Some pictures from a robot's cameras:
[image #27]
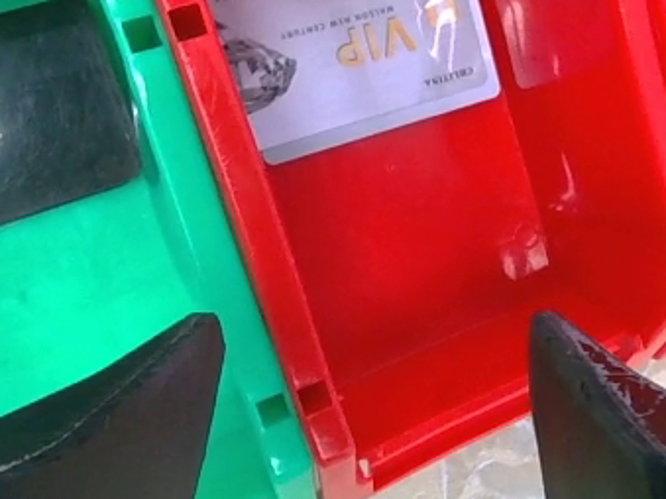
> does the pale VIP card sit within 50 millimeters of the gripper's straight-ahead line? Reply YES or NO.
YES
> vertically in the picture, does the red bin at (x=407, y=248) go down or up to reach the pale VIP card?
up
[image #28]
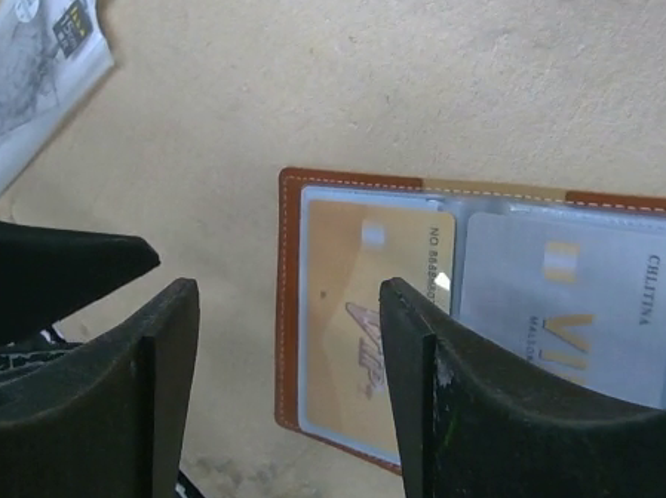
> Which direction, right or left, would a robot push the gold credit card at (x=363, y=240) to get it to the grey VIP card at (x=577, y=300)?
right
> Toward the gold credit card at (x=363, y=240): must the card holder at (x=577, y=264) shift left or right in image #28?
left
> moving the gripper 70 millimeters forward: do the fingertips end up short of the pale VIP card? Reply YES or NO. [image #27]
YES
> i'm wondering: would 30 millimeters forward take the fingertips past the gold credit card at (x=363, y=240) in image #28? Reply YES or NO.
NO
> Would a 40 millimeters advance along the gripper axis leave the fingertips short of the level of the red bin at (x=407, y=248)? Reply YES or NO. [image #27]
YES
